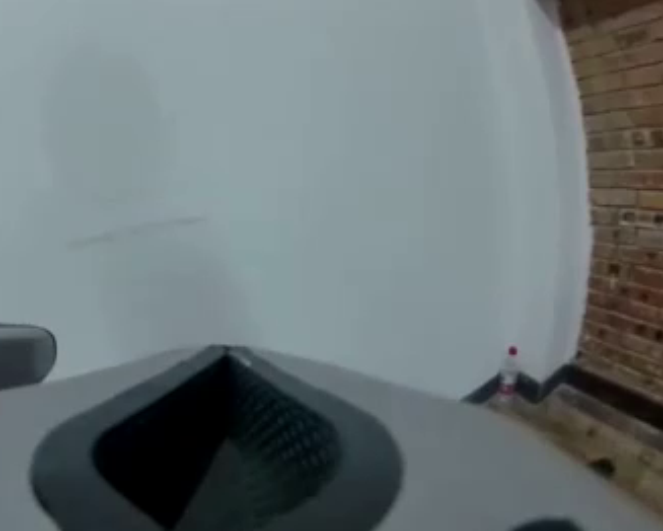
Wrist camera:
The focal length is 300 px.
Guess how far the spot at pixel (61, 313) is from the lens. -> 0.470 metres.
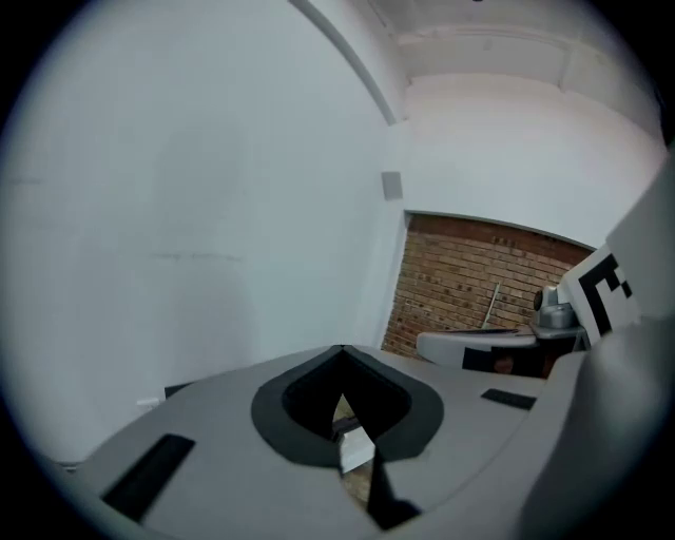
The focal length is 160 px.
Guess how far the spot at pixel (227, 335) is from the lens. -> 0.453 metres.
